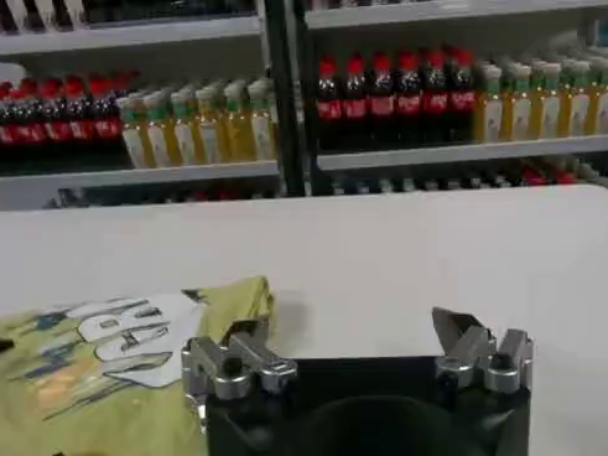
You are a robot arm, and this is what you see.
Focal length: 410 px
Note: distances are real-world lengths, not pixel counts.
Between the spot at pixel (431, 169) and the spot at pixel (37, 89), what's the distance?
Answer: 120.5 centimeters
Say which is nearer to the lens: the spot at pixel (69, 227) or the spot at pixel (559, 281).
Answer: The spot at pixel (559, 281)
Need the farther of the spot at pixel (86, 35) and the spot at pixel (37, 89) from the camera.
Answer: The spot at pixel (37, 89)
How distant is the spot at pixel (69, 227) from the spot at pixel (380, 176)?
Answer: 91.7 centimeters
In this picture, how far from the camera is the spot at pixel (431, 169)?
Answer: 130.4 centimeters
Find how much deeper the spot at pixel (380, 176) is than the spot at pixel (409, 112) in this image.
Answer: 23.9 centimeters
